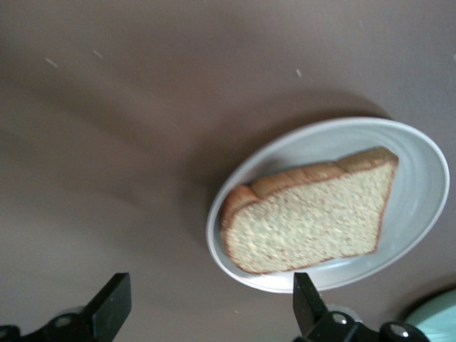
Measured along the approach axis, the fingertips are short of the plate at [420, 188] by 7.3 cm.
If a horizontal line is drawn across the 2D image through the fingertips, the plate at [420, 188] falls above it.
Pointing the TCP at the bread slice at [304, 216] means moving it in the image up.
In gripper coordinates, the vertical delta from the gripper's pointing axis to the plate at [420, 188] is 4.4 cm up.
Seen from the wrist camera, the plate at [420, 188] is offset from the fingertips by 17.2 cm to the right.
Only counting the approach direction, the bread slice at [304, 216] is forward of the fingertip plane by 6.2 cm.
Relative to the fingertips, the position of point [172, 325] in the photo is lower.
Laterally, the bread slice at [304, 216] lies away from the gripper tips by 7.1 cm to the right.
